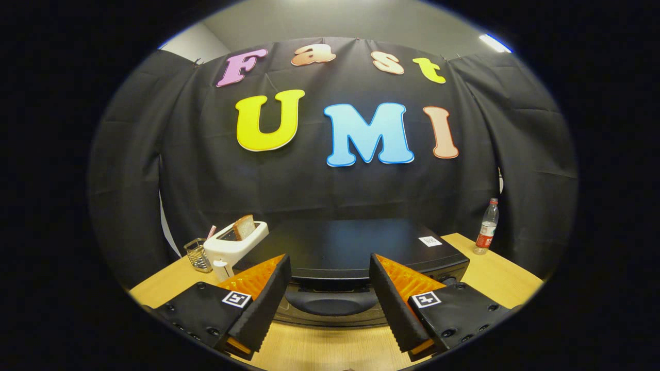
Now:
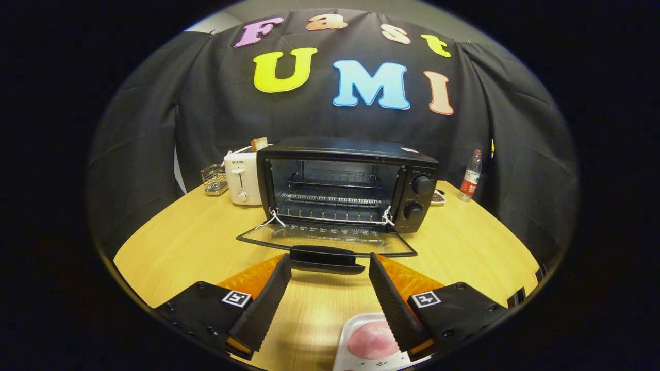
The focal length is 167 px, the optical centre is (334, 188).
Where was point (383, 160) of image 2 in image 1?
hidden
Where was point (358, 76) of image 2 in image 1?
[352, 125]
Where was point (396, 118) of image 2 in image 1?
[399, 174]
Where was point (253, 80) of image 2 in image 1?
[237, 134]
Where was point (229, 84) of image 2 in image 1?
[211, 137]
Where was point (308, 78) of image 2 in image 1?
[296, 132]
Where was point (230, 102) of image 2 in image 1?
[213, 160]
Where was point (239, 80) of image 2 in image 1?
[221, 132]
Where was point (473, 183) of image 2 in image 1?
[490, 236]
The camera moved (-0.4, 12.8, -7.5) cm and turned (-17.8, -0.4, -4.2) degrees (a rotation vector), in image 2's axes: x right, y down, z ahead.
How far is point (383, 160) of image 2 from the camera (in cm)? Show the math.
Match in image 1: hidden, so can't triangulate
Estimated depth ≈ 26.6 cm
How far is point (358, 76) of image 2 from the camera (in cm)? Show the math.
Match in image 1: (352, 125)
Lens distortion: too large to triangulate
Estimated depth ≈ 56.4 cm
